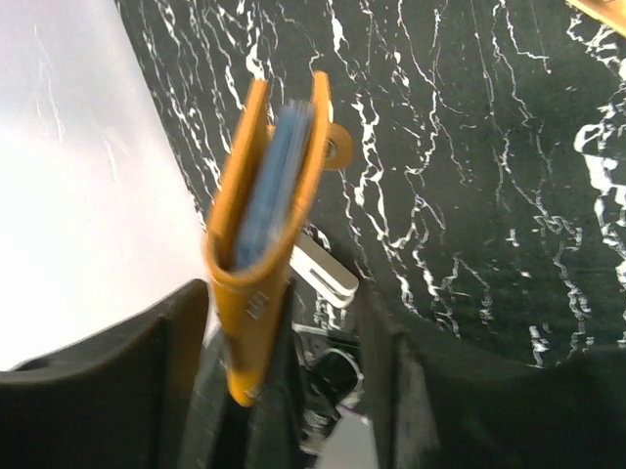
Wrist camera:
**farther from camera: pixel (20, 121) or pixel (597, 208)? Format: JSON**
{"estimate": "pixel (20, 121)"}

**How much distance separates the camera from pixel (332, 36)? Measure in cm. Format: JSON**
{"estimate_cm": 40.5}

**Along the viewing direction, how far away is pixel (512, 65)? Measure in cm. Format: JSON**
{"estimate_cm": 31.4}

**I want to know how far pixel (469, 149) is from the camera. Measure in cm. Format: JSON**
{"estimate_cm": 36.0}

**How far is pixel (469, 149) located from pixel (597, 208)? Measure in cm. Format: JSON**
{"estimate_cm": 10.3}

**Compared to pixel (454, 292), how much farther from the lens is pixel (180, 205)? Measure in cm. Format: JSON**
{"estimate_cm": 29.1}

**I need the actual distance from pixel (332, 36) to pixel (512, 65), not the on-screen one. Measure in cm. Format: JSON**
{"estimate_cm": 17.0}

